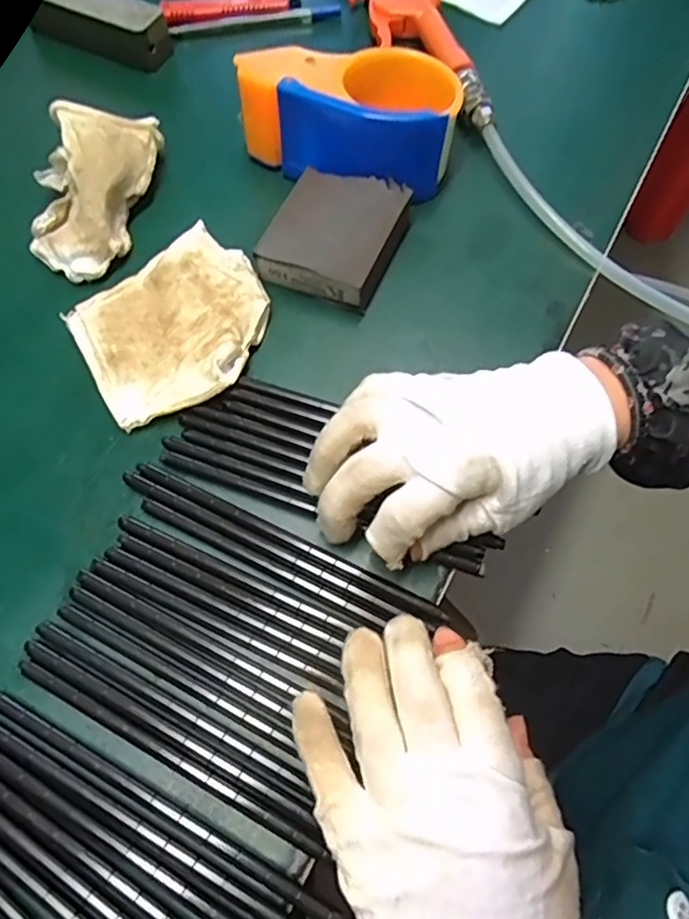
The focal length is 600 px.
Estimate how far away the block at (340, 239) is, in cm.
36.6
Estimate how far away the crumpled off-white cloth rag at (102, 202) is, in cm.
37.6
